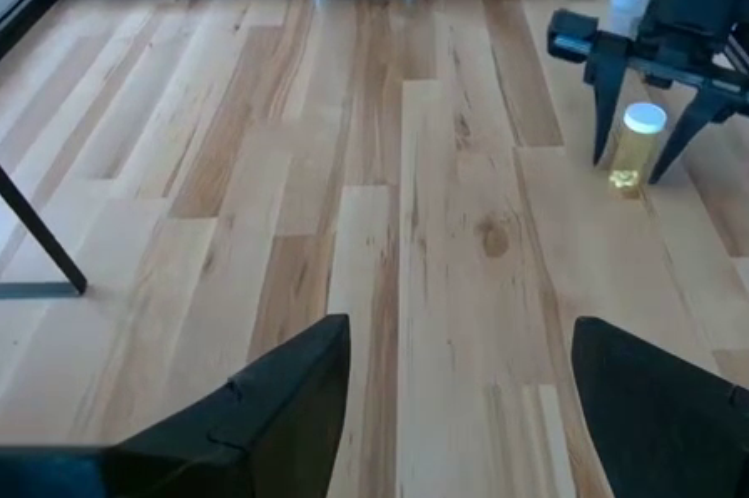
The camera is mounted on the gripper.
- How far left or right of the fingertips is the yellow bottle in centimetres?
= 13.5 right
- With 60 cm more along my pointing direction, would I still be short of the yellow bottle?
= no
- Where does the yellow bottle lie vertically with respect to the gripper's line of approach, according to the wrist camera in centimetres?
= 0.8 up
